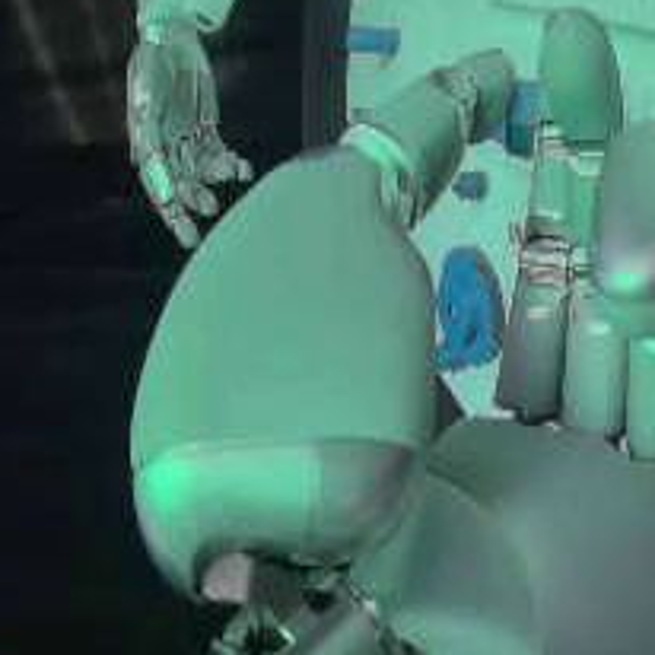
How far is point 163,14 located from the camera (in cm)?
32.0

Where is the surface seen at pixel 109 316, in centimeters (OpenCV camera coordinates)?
(-53.4, 0.5, 104.4)

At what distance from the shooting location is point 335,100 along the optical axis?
485mm

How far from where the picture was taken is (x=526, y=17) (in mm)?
166

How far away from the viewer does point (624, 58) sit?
4.76 inches

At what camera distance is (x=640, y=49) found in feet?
0.370

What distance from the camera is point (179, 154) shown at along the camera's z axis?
0.343 m

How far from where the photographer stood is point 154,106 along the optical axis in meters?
0.314

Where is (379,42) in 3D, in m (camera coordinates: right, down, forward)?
(0.030, -0.158, 0.276)

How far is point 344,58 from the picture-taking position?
17.26 inches

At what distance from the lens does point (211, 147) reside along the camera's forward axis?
36.3 cm

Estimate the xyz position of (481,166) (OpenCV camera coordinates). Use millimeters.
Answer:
(85, -71, 225)
